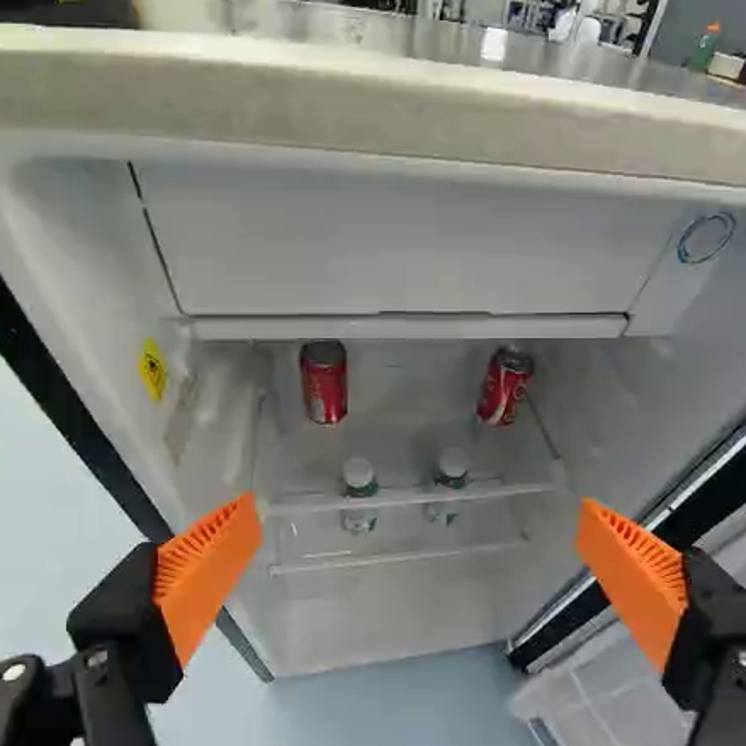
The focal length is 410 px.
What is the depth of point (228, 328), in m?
0.28
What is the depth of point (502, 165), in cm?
15.1
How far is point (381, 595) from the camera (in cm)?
74.2
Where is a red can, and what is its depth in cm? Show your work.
Pixel: (322, 383)
Edges: (301, 383), (347, 383)
Size in the image = 347 - 301 = 46 px
Actual size ≈ 5.5 cm
Distance = focal length * actual size / size in the image = 410 * 5.5 / 46 = 49.0 cm
